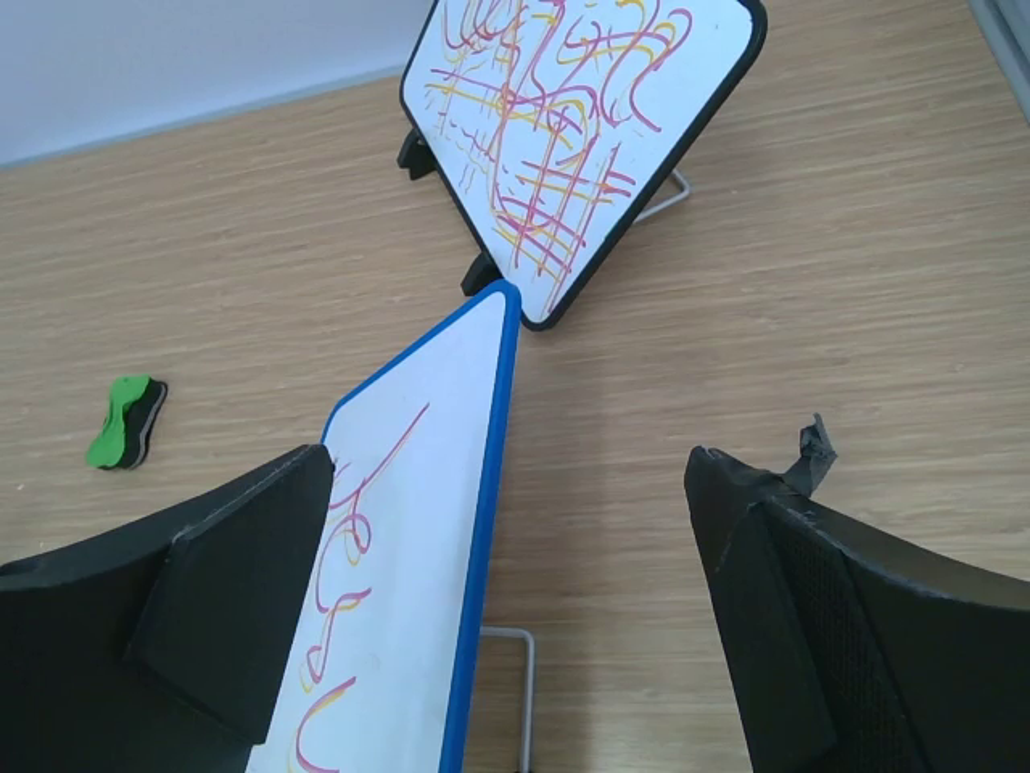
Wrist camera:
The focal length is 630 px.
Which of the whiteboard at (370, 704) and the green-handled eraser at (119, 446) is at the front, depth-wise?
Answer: whiteboard
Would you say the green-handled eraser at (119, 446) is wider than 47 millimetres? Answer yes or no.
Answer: no
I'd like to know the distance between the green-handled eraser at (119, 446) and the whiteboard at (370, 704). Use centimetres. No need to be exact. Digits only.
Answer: 33
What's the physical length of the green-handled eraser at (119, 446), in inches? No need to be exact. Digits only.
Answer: 3
